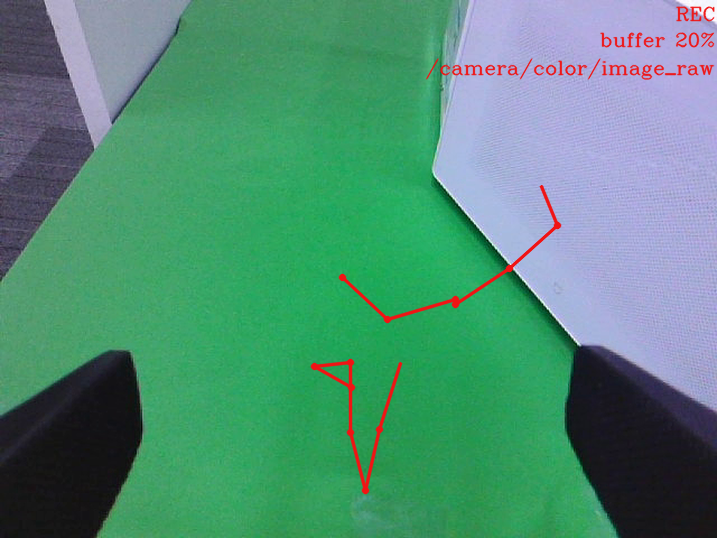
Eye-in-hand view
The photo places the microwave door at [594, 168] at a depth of 34cm.
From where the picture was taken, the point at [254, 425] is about 33cm away.
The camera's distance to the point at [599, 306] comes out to 37cm.
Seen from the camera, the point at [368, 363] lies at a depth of 36cm.
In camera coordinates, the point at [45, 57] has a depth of 204cm.
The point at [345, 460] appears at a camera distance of 32cm.
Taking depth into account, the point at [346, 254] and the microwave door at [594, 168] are 15cm apart.
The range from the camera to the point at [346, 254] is 42cm.
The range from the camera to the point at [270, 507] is 30cm.
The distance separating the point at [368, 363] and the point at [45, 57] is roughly 204cm.
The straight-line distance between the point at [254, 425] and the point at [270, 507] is 4cm.
